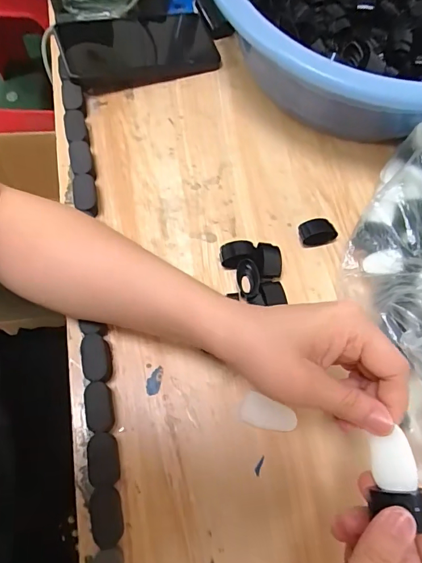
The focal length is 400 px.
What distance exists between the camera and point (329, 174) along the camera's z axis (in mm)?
419

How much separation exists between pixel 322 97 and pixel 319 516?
34.1cm

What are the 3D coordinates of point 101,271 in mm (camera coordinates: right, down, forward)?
(-70, -5, 270)

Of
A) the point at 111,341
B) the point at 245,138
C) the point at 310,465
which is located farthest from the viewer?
the point at 245,138

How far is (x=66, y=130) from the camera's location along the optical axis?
0.397 m

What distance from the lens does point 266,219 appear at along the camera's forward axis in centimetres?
39.3

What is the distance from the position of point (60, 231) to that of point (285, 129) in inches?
10.32

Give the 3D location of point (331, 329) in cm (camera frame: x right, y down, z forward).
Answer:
(6.5, 2.7, 21.1)

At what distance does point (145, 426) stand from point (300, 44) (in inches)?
12.66

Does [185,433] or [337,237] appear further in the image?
[337,237]

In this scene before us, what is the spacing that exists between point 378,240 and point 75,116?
30.5 centimetres

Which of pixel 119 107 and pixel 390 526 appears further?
pixel 119 107

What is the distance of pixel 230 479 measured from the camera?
29.8cm

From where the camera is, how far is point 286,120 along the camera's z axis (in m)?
0.428

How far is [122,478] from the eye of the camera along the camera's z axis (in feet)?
0.976

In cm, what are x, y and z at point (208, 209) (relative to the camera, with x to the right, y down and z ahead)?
(0.0, -6.7, 39.0)

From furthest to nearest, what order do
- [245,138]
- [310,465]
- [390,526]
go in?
[245,138] > [310,465] > [390,526]

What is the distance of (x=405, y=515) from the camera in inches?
7.24

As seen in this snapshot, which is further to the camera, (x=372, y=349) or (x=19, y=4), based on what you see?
(x=19, y=4)

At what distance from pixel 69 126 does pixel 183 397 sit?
0.898 ft

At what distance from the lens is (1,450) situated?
15.53 inches

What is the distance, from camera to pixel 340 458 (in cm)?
30.4

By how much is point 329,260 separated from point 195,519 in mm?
249
